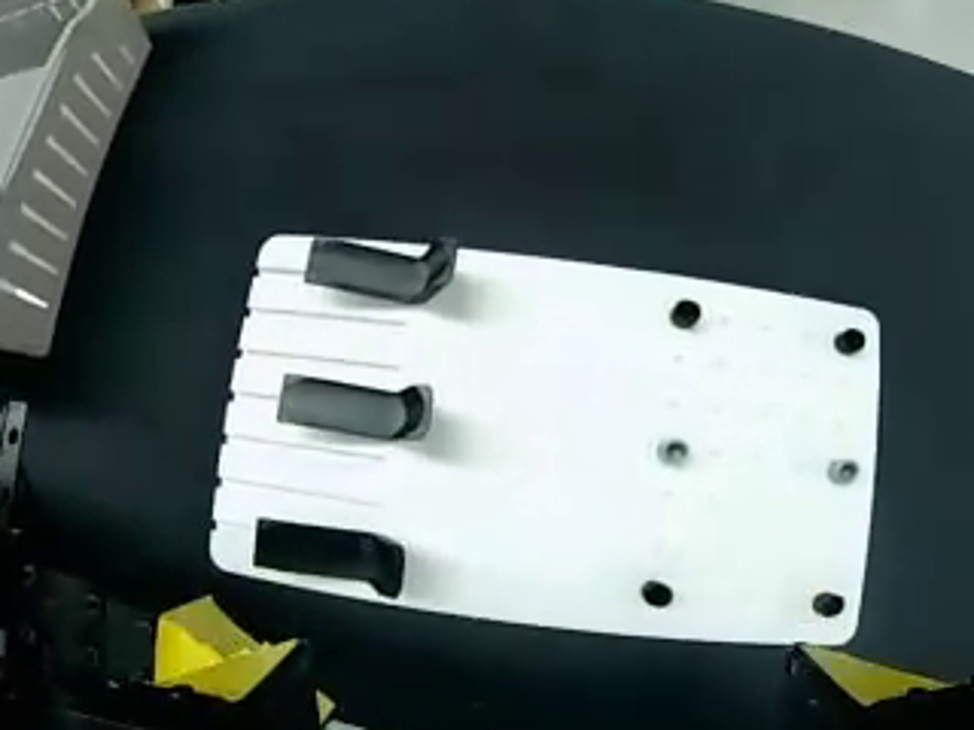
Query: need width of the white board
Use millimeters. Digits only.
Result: 157
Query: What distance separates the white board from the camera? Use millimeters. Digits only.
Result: 270
